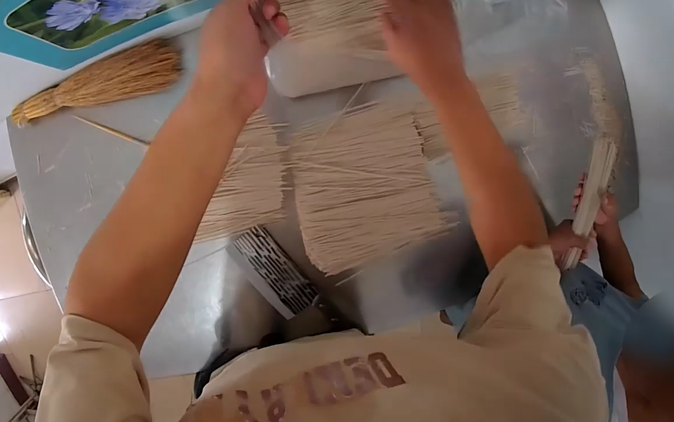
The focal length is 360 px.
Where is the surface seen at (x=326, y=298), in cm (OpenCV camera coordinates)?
(-1.8, 17.3, 69.5)

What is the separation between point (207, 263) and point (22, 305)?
1.761 metres

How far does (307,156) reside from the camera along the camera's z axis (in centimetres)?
64.6

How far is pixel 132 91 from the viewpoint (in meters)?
0.564

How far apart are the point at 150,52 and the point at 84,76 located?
0.155m

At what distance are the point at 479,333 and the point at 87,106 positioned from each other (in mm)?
755

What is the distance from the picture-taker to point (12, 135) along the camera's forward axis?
551 millimetres

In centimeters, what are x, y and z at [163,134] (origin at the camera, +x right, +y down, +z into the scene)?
(-13.3, -5.8, 24.9)

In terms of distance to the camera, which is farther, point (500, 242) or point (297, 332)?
point (297, 332)

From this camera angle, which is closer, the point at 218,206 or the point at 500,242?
the point at 500,242

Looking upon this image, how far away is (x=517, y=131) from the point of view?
28.39 inches

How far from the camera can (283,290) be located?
0.682 m

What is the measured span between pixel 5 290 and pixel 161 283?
2.037 metres

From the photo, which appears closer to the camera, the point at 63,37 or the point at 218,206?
the point at 63,37

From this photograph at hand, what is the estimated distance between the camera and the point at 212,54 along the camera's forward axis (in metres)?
0.244

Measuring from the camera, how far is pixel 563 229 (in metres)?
0.616

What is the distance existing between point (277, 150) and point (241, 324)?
402mm

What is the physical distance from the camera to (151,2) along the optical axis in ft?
1.348

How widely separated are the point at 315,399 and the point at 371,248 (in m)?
0.419

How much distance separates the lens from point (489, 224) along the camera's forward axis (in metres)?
0.412

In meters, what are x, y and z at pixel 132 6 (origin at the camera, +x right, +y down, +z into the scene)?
(-0.288, -0.296, 0.393)
